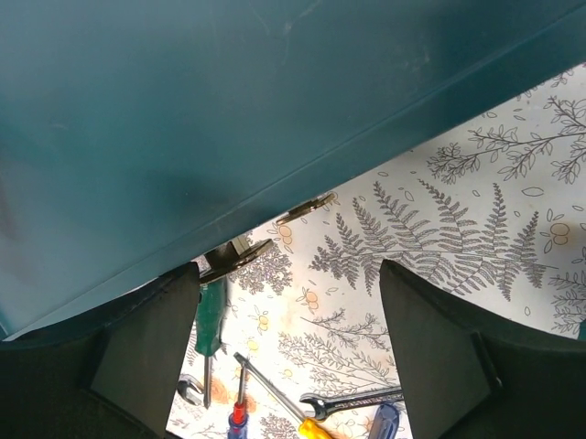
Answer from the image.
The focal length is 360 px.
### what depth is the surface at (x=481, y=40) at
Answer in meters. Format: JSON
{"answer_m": 0.064}

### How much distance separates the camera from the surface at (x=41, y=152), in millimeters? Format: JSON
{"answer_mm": 134}

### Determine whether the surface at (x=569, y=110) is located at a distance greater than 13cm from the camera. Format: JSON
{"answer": true}

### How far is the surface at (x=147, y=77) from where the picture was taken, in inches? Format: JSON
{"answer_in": 4.0}

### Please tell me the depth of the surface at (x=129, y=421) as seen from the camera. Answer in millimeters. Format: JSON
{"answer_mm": 86}

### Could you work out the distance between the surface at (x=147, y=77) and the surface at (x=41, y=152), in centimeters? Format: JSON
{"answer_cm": 6.5}

